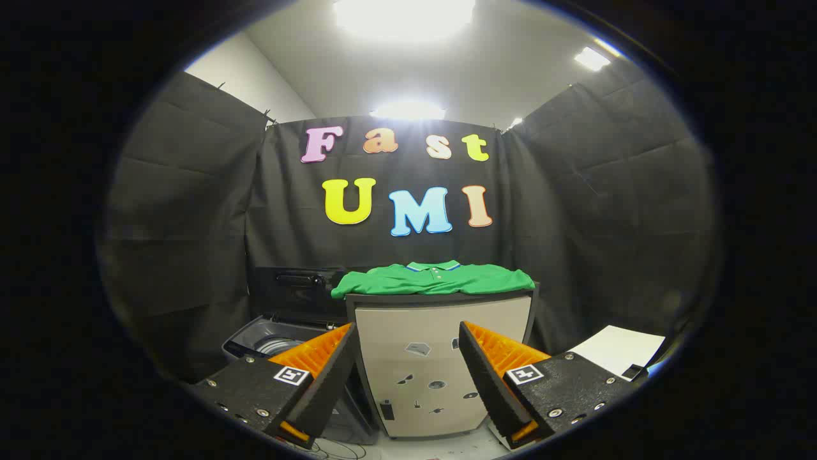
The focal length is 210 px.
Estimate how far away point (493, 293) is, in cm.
36.2
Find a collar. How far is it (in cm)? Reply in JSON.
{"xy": [447, 266], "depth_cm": 59.7}
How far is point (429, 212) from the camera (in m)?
1.235
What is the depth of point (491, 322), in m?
0.358
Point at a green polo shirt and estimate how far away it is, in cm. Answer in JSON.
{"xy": [364, 283], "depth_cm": 38.6}
